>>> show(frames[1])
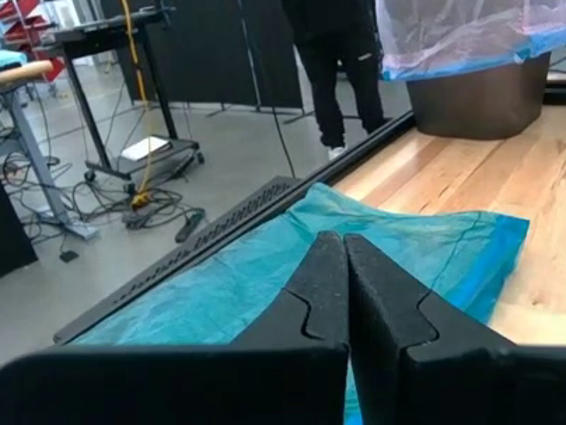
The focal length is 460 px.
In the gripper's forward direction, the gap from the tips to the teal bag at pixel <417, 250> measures 21cm.
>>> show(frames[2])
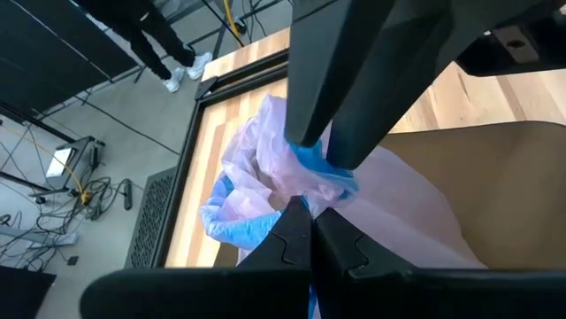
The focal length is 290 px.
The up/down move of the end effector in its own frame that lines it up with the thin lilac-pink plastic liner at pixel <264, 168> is 1cm up.
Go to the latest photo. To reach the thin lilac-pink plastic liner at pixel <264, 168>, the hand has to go left.
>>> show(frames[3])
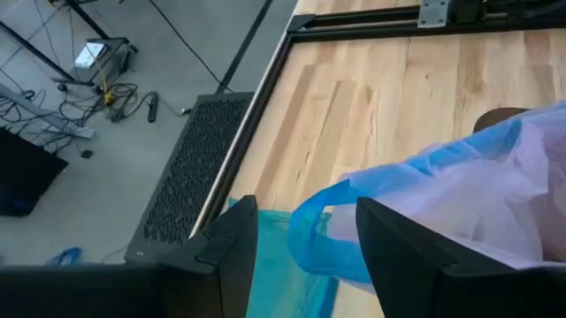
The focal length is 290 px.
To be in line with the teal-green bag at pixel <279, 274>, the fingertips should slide 2cm to the left.
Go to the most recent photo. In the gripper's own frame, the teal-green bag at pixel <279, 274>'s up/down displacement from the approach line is 24cm down.
